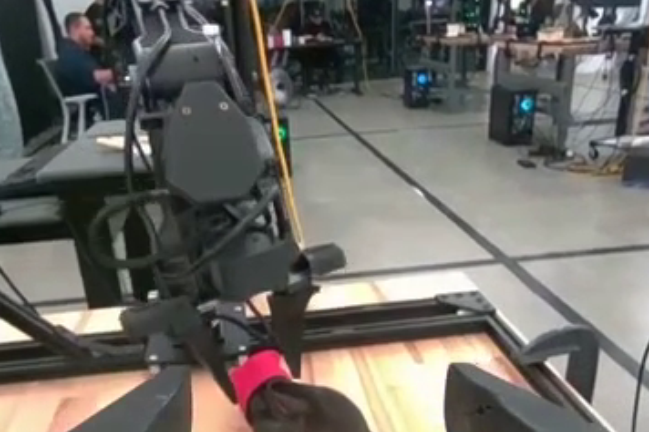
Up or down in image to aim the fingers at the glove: Down.
